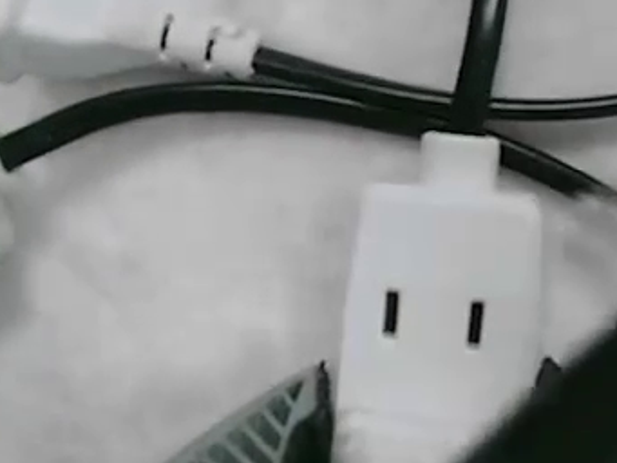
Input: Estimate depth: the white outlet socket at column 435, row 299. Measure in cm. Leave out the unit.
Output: 11
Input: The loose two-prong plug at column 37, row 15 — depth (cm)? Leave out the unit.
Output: 14
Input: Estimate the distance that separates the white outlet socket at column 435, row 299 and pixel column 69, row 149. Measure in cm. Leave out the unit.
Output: 7
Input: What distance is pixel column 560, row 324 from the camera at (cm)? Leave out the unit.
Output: 13
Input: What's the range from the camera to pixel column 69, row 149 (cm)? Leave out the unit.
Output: 14
